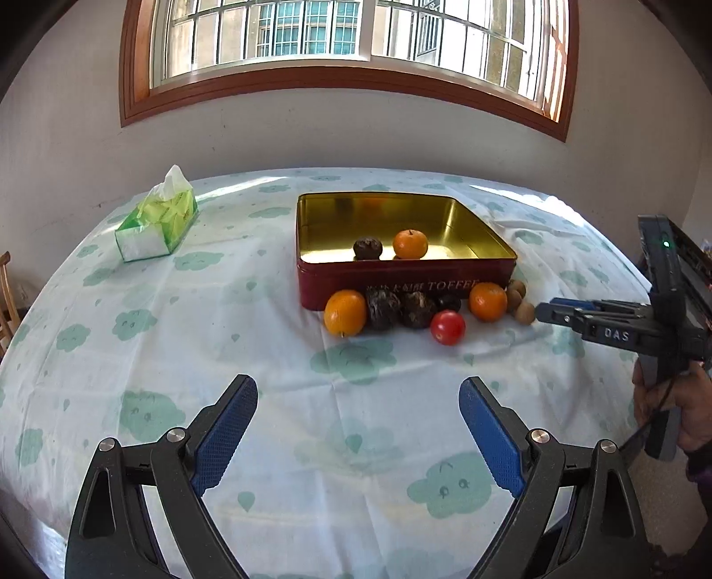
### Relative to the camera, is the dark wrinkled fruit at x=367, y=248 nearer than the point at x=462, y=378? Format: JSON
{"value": false}

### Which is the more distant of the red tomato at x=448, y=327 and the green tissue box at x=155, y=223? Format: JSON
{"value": "green tissue box"}

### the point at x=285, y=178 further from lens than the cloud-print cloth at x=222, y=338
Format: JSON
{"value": true}

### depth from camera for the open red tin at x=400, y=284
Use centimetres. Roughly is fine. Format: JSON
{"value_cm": 25}

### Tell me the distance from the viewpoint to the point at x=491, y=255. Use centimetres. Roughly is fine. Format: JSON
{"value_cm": 32}

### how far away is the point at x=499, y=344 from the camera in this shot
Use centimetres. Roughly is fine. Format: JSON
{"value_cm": 23}

